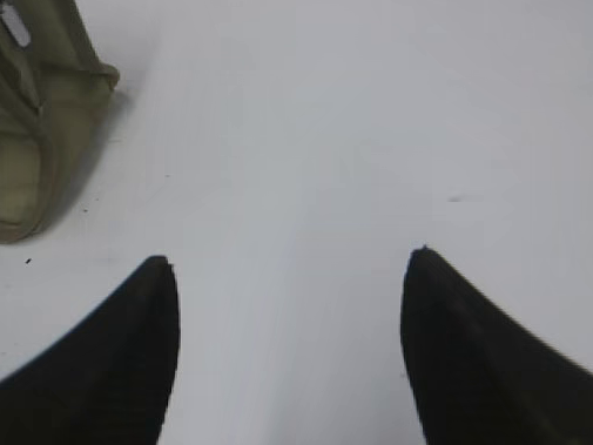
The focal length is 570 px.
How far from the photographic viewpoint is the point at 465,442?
0.292ft

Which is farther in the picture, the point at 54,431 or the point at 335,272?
the point at 335,272

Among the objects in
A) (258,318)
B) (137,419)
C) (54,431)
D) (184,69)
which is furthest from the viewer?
(184,69)

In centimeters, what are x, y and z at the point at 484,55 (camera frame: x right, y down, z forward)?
(15.4, -13.7, 46.5)

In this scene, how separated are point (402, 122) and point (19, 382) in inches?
14.97

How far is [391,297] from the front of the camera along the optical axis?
1.167 feet

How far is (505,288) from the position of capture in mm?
361

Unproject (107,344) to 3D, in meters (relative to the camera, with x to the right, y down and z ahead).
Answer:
(-0.027, 0.018, 0.085)

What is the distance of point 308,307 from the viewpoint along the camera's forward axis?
13.79 inches

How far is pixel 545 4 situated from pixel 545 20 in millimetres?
22

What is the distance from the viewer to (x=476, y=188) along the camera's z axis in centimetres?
39.9

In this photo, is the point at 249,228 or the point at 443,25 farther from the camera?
the point at 443,25

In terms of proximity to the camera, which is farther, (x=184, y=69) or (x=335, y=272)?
(x=184, y=69)

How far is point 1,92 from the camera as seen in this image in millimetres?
287

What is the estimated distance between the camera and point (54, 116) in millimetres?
353

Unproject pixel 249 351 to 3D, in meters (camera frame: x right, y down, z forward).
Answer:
(-0.027, 0.073, 0.336)

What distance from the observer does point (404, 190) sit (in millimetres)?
396

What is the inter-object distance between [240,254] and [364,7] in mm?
259

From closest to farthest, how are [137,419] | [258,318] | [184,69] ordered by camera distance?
[137,419] → [258,318] → [184,69]

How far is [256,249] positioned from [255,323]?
0.05 metres

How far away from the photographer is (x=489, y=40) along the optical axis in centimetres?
47.4

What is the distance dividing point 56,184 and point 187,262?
0.304 feet

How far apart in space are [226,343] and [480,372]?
270 mm
